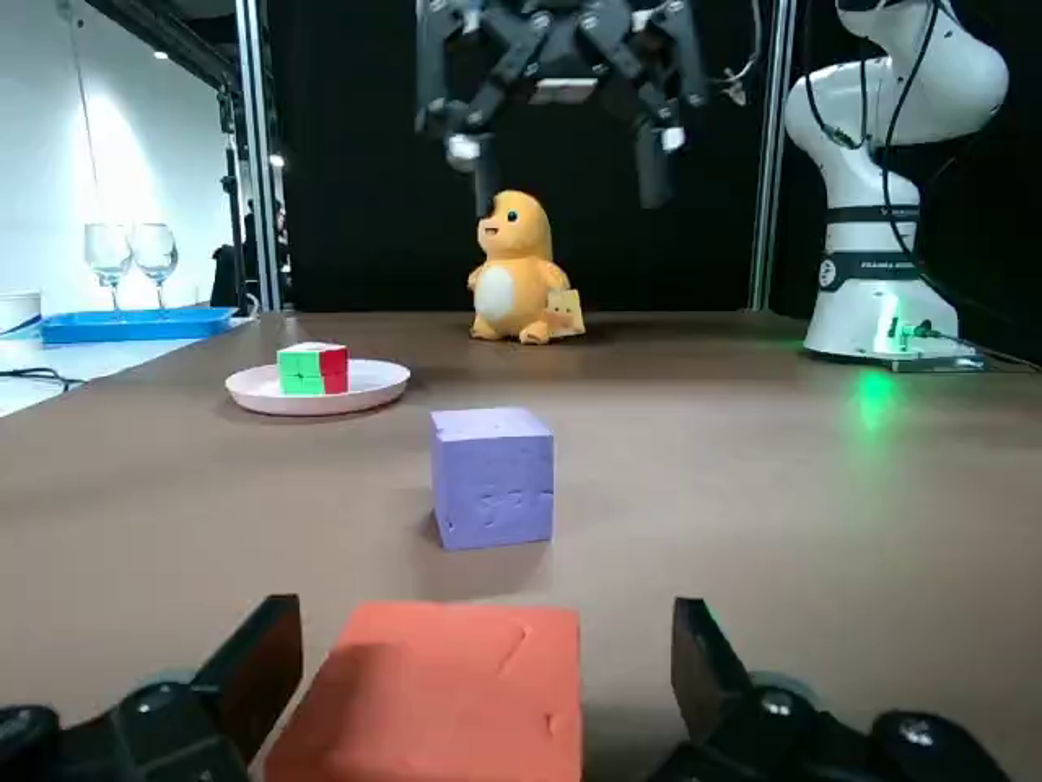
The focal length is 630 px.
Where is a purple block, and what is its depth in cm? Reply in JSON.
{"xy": [490, 455], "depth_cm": 32.5}
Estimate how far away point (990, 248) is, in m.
0.889
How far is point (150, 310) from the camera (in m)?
1.259
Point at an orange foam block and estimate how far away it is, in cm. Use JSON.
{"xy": [432, 691], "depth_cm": 14.1}
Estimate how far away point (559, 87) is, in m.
0.589
